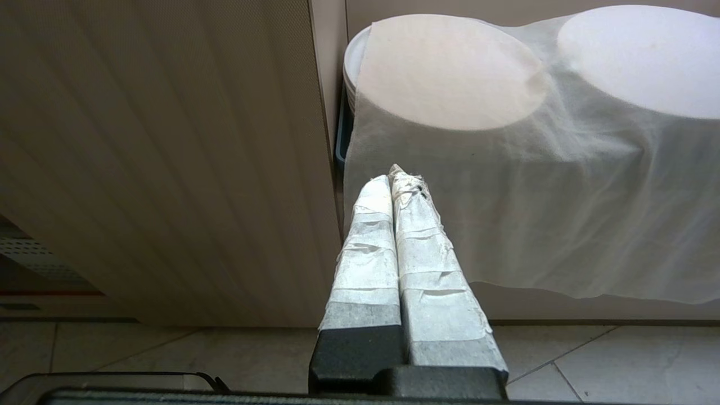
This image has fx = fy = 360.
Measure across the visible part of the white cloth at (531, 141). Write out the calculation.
Actual size ≈ 38.2 cm
Edges: (531, 23), (531, 288)
Apparent size = 288 - 23 = 265 px
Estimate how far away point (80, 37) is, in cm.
27.1
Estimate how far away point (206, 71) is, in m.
0.290
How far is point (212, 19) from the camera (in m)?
0.257
